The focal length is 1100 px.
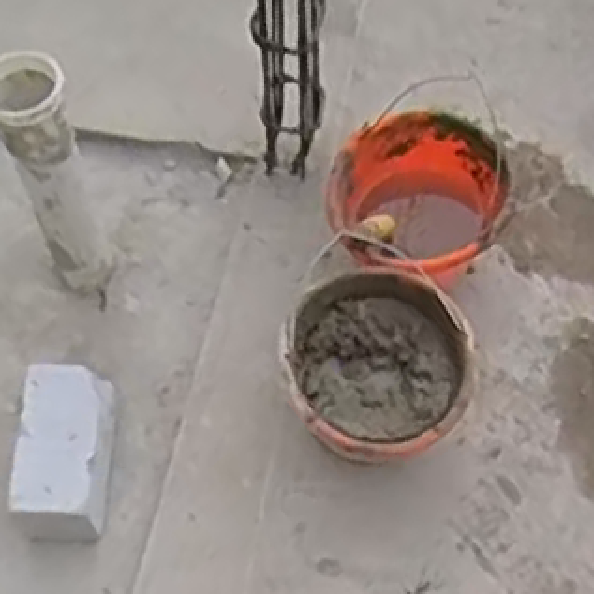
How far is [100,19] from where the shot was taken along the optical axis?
5.775 feet

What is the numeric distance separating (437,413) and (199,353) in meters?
0.362

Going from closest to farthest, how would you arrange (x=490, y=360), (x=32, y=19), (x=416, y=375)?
(x=416, y=375) < (x=490, y=360) < (x=32, y=19)

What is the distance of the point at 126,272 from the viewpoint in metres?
1.536

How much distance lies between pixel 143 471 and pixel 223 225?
15.27 inches

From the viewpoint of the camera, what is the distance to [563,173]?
159.6 centimetres

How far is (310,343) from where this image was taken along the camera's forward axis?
1.353m

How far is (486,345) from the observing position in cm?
145.8

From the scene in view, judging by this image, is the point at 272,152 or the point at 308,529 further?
the point at 272,152

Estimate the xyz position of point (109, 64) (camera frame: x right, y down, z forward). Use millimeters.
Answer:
(-281, -347, 1727)

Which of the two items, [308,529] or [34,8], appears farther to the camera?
[34,8]

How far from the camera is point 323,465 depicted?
1360mm

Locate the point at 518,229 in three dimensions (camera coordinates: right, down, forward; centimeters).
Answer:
(31.4, -9.5, 155.9)

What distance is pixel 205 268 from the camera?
61.00 inches

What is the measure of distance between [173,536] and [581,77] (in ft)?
3.035

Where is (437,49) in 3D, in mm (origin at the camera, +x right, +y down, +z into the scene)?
(221, -383, 1752)

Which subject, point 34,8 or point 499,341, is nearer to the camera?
point 499,341

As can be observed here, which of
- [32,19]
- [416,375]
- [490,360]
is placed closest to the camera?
[416,375]

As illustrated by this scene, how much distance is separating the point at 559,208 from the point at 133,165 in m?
0.617

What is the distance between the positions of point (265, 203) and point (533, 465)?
538mm

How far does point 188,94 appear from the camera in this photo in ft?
5.533

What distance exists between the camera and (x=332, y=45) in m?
1.692

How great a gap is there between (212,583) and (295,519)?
0.126m
